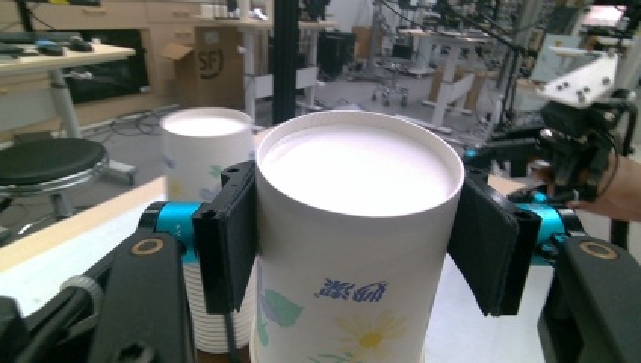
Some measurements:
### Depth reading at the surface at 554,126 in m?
0.33 metres.

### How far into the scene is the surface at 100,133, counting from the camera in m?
2.13 metres.

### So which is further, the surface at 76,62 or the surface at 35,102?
The surface at 35,102.

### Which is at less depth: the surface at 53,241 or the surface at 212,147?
The surface at 212,147.

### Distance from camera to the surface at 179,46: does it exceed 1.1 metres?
Yes.

